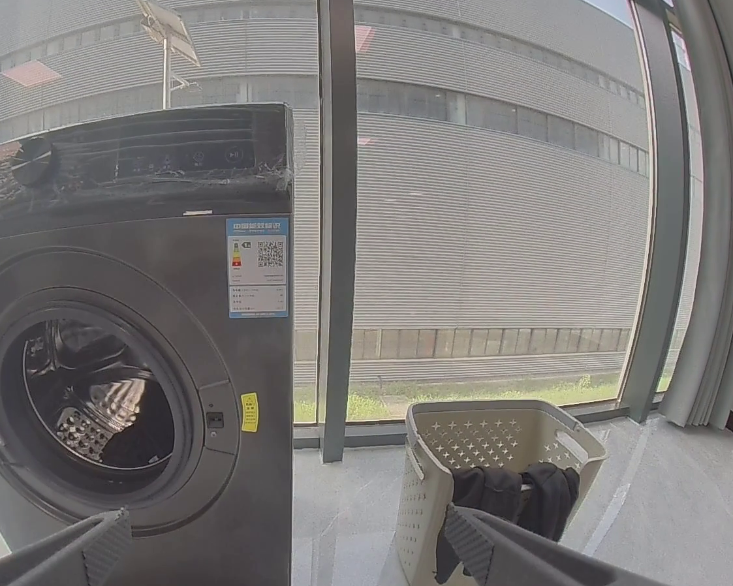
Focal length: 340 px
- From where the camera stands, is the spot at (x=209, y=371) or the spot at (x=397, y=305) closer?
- the spot at (x=209, y=371)
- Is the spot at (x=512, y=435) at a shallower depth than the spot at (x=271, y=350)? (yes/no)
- no
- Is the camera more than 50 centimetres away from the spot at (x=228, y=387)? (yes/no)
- no
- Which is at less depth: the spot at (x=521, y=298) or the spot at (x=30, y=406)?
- the spot at (x=30, y=406)
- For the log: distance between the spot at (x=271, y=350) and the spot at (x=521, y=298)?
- 109.7 centimetres
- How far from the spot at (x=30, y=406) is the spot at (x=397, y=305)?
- 100.0 centimetres
